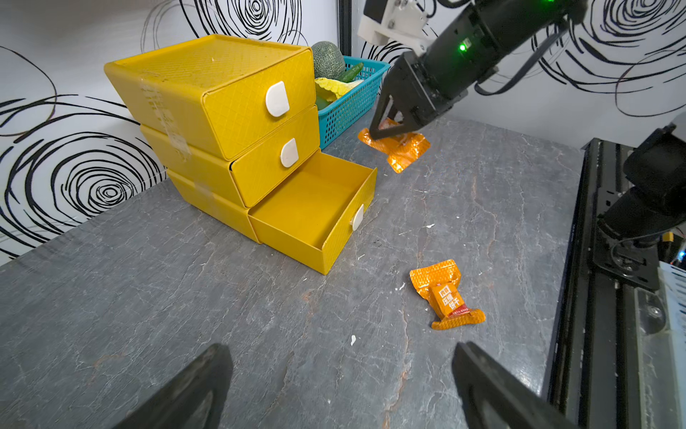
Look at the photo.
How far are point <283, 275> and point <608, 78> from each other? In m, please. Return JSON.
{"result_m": 0.768}

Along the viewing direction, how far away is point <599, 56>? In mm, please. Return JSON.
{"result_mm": 503}

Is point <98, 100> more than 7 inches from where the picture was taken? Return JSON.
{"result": true}

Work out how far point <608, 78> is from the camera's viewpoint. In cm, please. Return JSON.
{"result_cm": 51.2}

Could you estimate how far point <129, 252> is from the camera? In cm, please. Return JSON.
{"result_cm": 39.6}

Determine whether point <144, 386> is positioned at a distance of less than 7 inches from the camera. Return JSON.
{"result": false}

